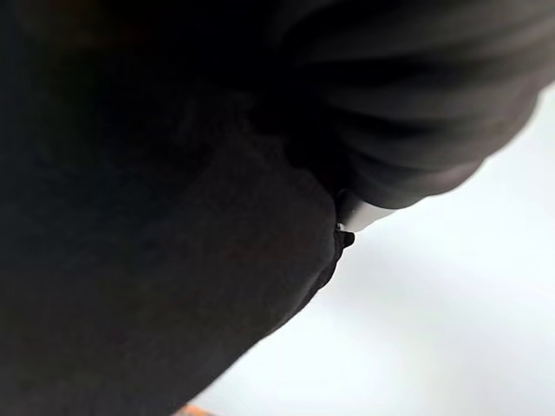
Query: Depth check: which is nearer the camera, the spot at (48,191) or the spot at (311,173)?
Result: the spot at (48,191)
Query: Depth check: which is nearer the camera, the spot at (271,146) or the spot at (3,140)?
Result: the spot at (3,140)
Query: Depth check: which is nearer the camera, the spot at (456,176) or the spot at (48,302)?
Result: the spot at (48,302)
Query: Camera distance of the spot at (181,354), in inches?
Result: 2.4 inches
Query: How much distance lies between the spot at (48,191) and the spot at (3,140), point to point, in inches?
Result: 0.4 inches
